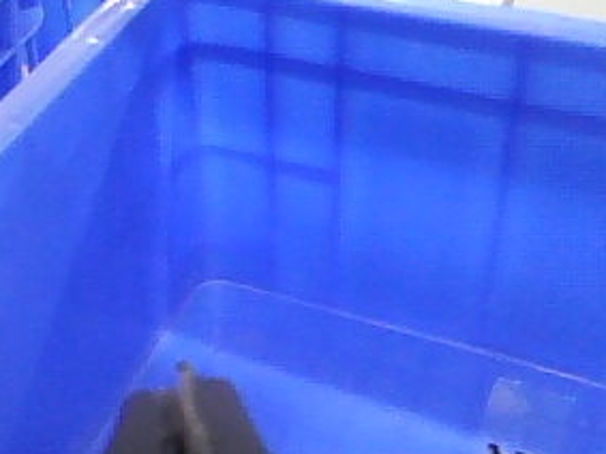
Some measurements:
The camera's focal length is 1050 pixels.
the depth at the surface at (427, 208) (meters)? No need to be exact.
0.42 m
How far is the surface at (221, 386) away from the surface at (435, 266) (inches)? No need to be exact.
13 in
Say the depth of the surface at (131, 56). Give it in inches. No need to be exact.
15 in
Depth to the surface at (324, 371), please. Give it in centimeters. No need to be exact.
45 cm
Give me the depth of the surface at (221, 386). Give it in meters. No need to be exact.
0.12 m
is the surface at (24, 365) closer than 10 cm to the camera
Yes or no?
no
